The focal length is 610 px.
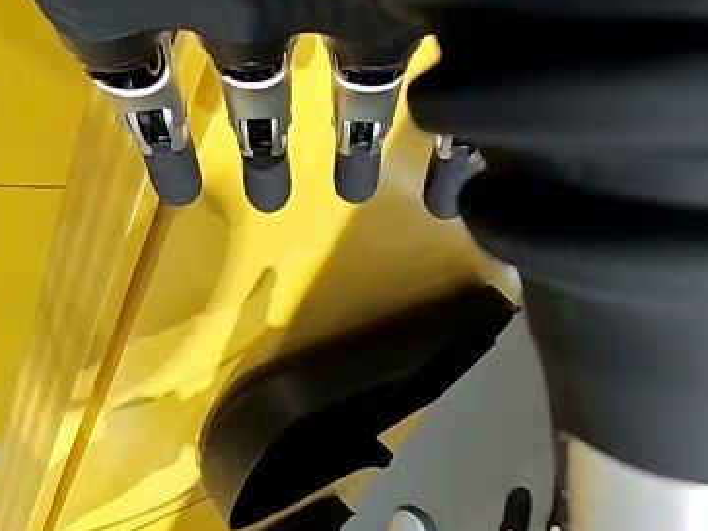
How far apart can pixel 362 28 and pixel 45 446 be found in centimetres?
25.5

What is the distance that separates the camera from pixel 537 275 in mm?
64

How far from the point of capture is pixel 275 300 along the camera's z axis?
0.298m

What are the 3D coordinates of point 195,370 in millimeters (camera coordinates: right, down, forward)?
(-79, 53, 295)

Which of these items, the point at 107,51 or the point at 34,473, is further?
the point at 34,473

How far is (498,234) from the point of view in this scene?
6.6cm

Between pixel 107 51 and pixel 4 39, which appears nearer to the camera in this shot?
pixel 107 51

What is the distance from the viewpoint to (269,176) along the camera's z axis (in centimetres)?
16.9

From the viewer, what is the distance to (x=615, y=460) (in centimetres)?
6.7

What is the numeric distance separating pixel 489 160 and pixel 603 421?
31mm

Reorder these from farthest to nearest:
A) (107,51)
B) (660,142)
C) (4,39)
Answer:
(4,39)
(107,51)
(660,142)

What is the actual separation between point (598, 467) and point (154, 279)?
0.627 feet

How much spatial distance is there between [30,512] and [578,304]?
31.7cm

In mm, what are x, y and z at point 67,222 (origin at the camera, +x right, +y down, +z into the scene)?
(-113, -17, 233)

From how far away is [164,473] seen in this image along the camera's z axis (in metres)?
0.348

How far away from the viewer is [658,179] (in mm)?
54

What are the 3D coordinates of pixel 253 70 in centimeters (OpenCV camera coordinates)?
(-2.0, -3.9, 12.6)

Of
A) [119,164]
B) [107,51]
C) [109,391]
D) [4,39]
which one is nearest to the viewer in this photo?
[107,51]

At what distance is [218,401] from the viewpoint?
1.091 ft

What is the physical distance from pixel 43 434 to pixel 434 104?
0.272m

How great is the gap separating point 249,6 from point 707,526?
0.274 ft

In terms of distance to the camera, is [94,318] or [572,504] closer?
[572,504]

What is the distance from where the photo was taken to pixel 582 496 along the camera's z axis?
0.240ft
